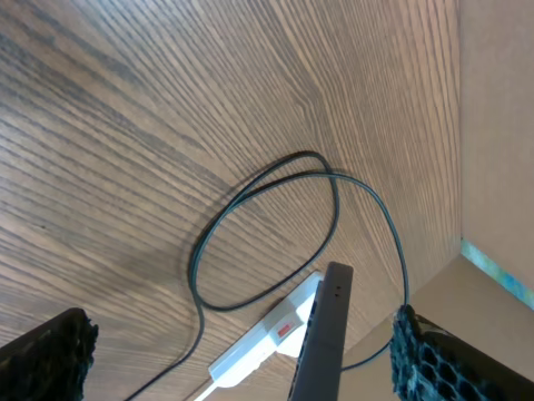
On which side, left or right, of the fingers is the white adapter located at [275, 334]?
right
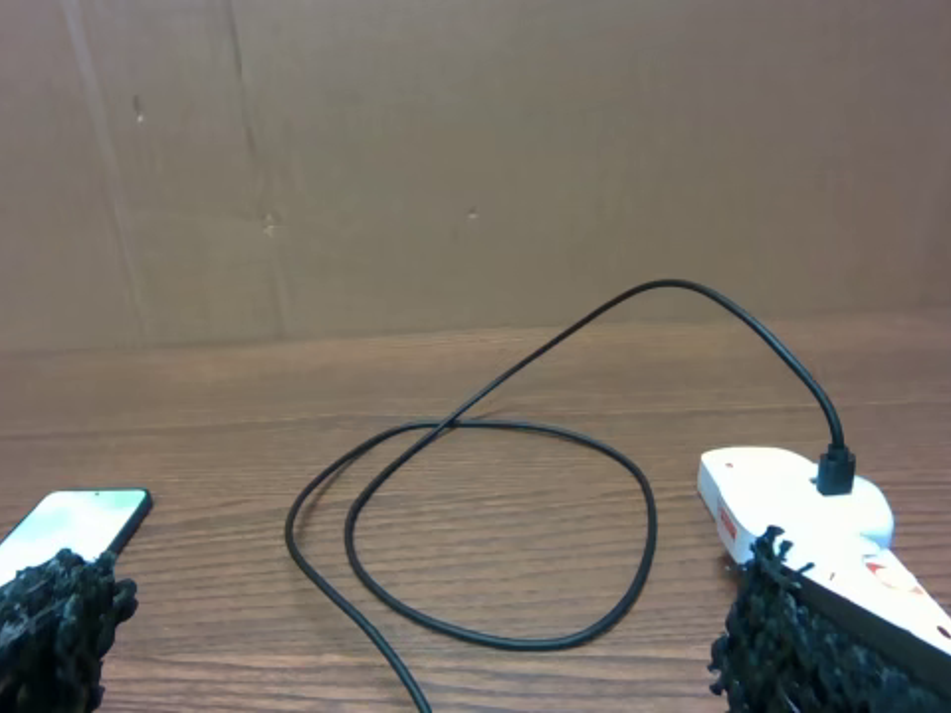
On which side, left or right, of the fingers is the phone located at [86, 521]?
left
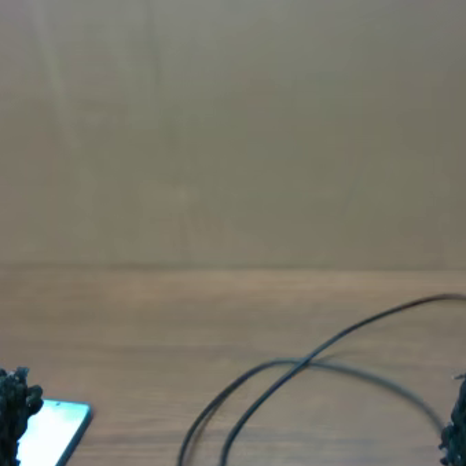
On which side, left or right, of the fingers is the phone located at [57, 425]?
left
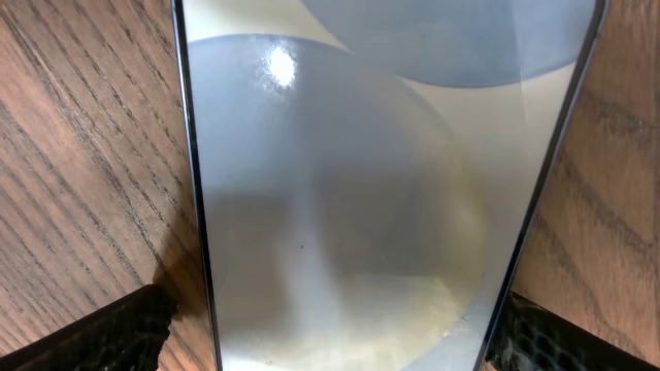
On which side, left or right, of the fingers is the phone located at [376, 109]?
right
